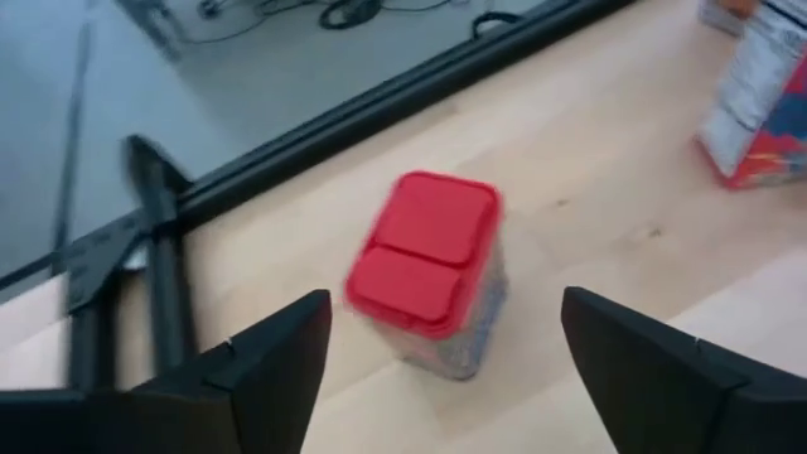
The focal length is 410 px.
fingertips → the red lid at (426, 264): 4 centimetres.
